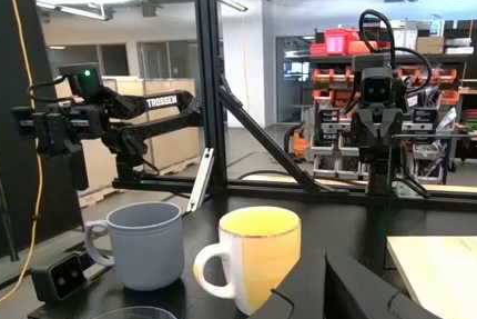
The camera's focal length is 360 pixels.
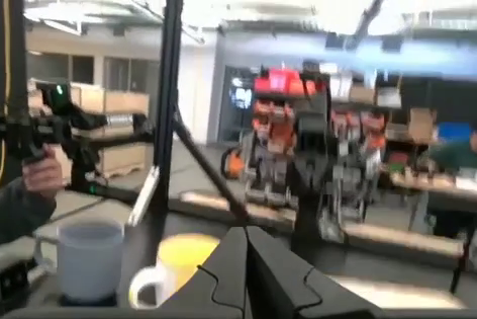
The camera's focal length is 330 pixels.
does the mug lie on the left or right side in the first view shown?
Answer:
left
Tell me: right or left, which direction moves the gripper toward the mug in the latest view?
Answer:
left
